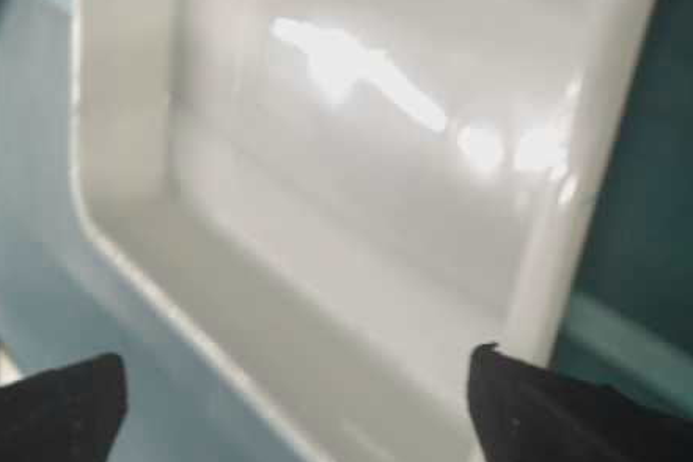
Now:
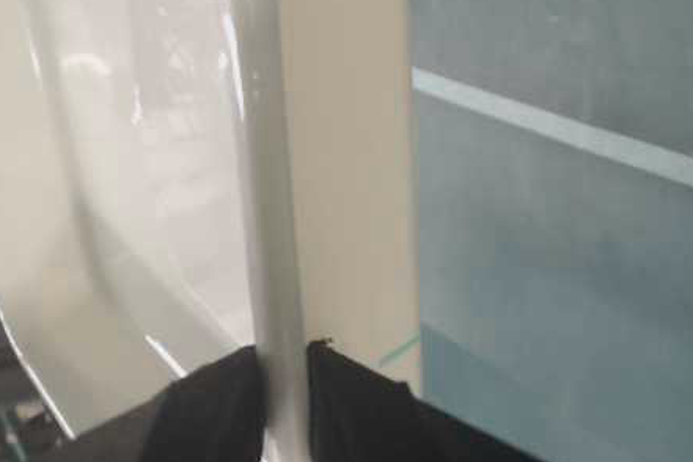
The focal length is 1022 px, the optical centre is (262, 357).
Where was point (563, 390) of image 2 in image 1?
[191, 386]
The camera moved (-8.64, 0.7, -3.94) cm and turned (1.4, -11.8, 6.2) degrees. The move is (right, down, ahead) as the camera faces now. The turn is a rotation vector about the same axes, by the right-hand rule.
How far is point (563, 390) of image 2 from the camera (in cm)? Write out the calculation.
Match in image 1: (191, 386)
Lens distortion: small
Without the rotation = (191, 386) rotated by (-1.4, 11.8, -6.2) degrees = (407, 407)
Parallax in x = 407 - 563 = -156 px
Pixels from centre = 407 - 262 = 145 px
Depth = (focal length * move right - pixels from centre * move ahead) / parallax = (1022 * (-8.64) - 145 * (-3.94)) / (-156) = (-8830.08 - (-571.3)) / (-156) = -8258.78 / (-156) = 52.9 cm
